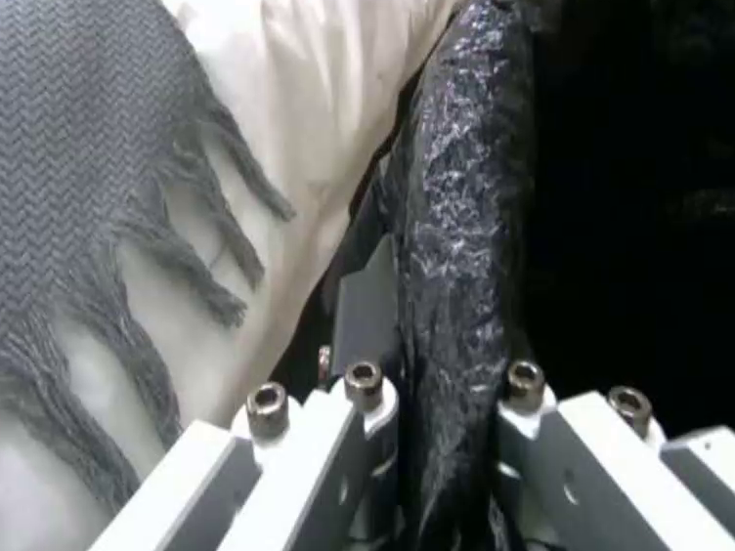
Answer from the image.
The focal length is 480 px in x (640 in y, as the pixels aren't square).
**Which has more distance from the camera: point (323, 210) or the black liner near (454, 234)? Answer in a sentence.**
Point (323, 210) is further away.

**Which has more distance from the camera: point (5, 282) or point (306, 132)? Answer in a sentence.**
Point (306, 132) is further away.

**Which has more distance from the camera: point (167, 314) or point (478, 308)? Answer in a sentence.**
Point (167, 314) is further away.

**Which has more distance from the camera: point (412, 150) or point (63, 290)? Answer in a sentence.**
Point (63, 290) is further away.

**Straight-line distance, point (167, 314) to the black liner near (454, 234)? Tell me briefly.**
About 0.245 m, straight-line.

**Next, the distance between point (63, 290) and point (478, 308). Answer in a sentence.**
The distance is about 0.248 m.

